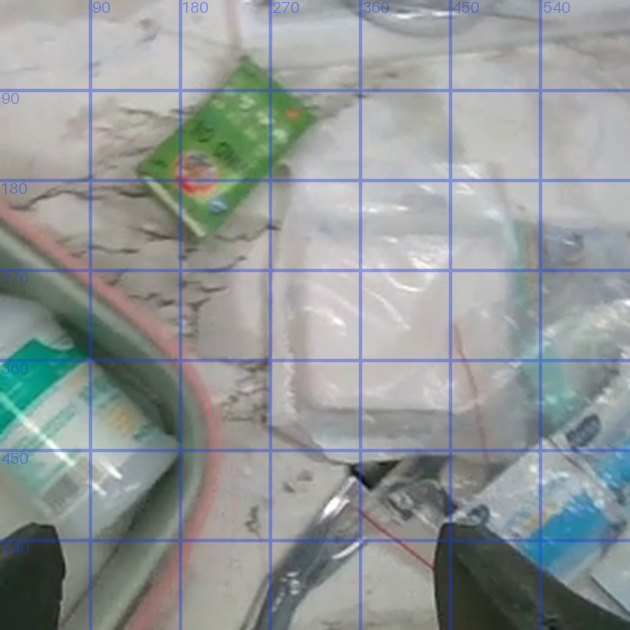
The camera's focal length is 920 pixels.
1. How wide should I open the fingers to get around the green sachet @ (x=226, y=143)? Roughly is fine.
31 mm.
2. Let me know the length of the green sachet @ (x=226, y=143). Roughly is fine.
57 mm.
